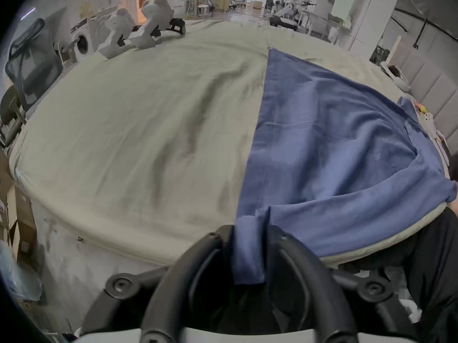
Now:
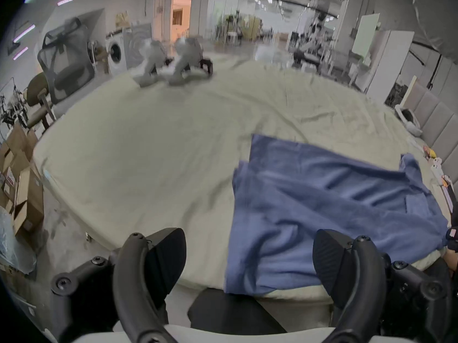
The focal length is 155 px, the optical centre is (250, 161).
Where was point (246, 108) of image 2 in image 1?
[225, 53]
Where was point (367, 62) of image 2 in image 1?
[348, 25]
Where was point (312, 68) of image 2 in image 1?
[290, 32]
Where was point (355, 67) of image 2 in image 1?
[335, 30]
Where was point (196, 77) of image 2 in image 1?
[168, 38]
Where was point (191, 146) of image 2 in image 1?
[164, 91]
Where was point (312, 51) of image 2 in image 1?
[288, 16]
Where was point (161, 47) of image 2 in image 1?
[128, 15]
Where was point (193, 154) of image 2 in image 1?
[166, 97]
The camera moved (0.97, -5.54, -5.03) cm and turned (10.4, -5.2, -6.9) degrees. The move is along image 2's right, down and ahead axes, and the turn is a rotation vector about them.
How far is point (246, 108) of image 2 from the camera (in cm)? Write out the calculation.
Same point in image 1: (225, 53)
Lens distortion: too large to triangulate
Depth by eye ≈ 40.0 cm
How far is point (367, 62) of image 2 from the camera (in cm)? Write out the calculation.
Same point in image 1: (348, 25)
Lens distortion: too large to triangulate
Depth by eye ≈ 242.9 cm
